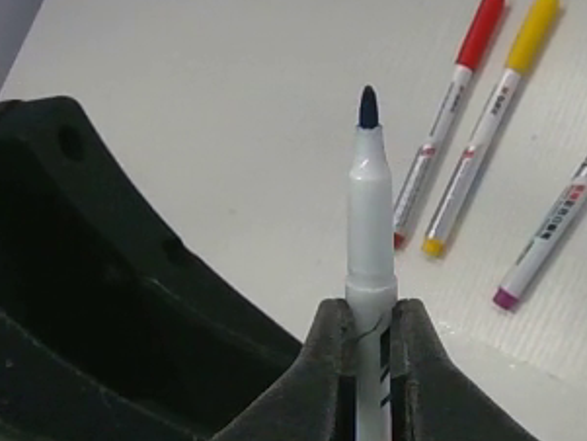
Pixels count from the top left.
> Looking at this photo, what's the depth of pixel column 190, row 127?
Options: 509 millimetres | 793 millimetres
509 millimetres
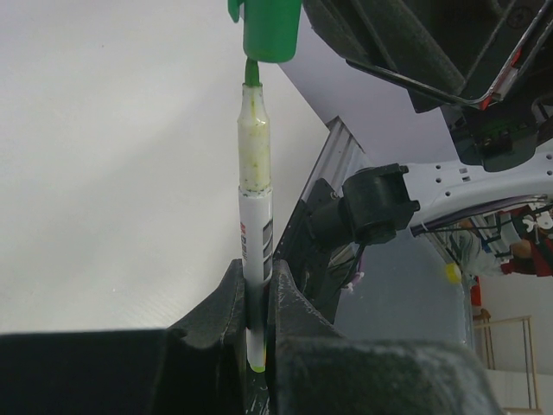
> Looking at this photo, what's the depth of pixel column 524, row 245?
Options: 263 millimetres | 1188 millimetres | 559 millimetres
1188 millimetres
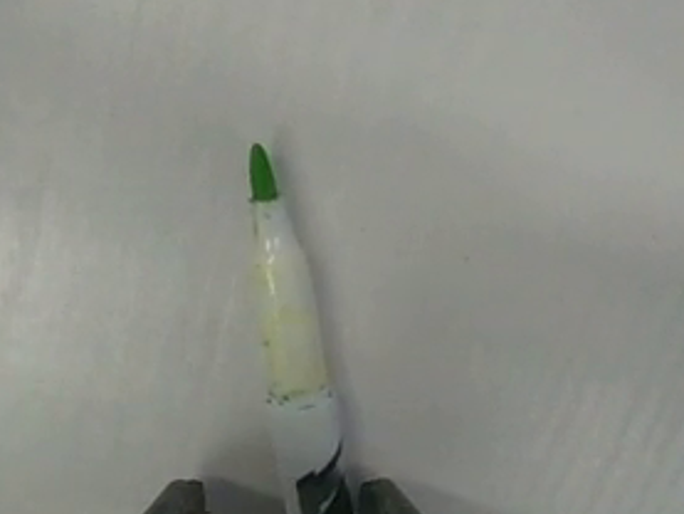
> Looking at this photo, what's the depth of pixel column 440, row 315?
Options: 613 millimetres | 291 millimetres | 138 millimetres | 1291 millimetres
138 millimetres
